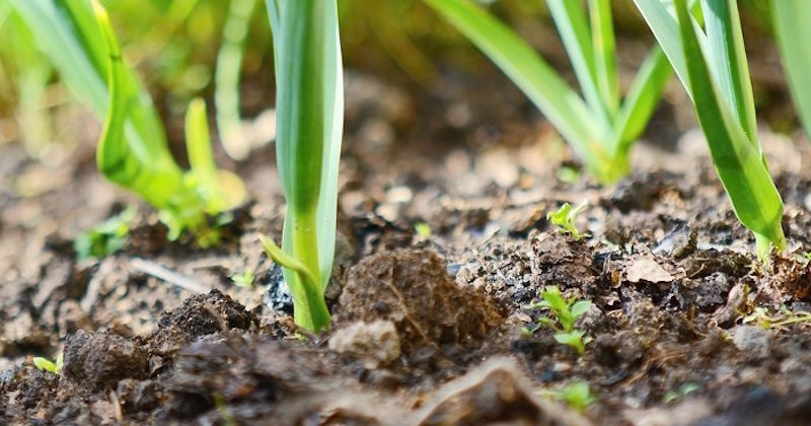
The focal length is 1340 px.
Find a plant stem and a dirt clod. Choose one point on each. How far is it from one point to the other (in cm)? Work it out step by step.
Plant stem: at (309, 260), depth ~ 41.1 cm
Dirt clod: at (417, 300), depth ~ 39.3 cm
Difference in the image plane ~ 3.5 cm
Depth difference = 41.1 - 39.3 = 1.8 cm
Straight-line distance = sqrt(difference in the image plane**2 + depth difference**2) = sqrt(3.5**2 + 1.8**2) = 3.9 cm
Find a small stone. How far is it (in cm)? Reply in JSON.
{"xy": [368, 342], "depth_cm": 38.0}
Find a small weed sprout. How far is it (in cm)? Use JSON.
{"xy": [564, 317], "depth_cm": 39.5}
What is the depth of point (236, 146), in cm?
73.8
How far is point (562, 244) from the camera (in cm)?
43.7
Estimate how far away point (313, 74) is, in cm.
38.8
